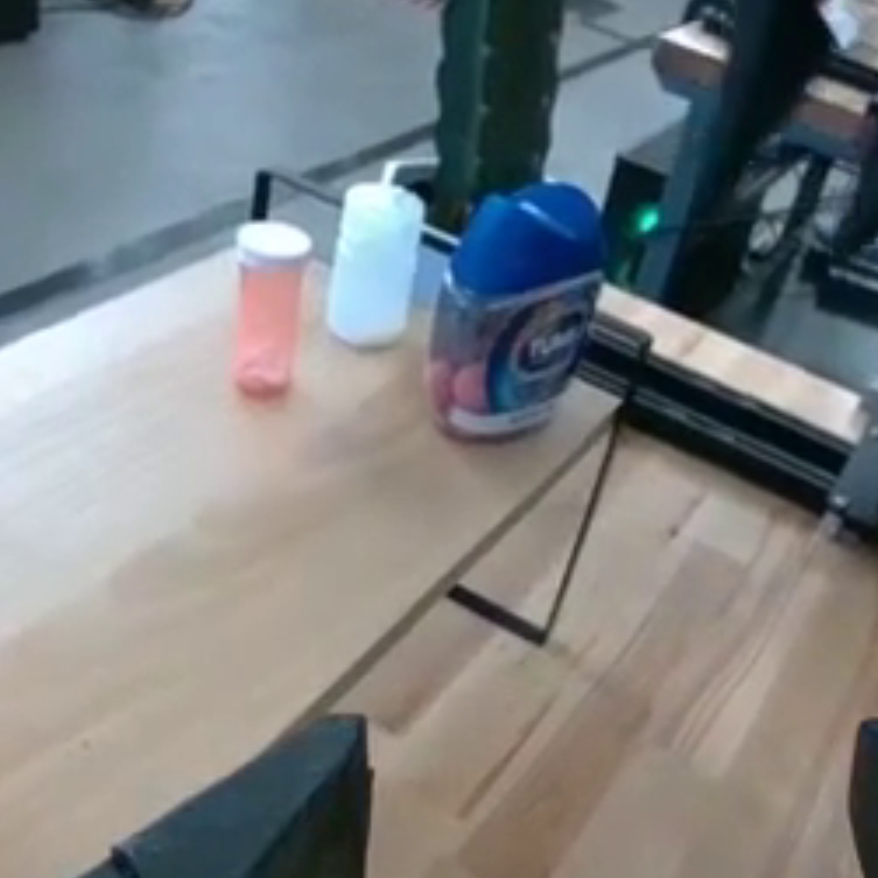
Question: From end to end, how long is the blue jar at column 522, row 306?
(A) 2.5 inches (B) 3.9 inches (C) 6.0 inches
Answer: (B) 3.9 inches

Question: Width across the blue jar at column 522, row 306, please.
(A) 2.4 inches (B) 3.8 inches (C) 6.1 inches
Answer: (A) 2.4 inches

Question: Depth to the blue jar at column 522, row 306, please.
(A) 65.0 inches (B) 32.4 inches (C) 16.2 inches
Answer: (C) 16.2 inches

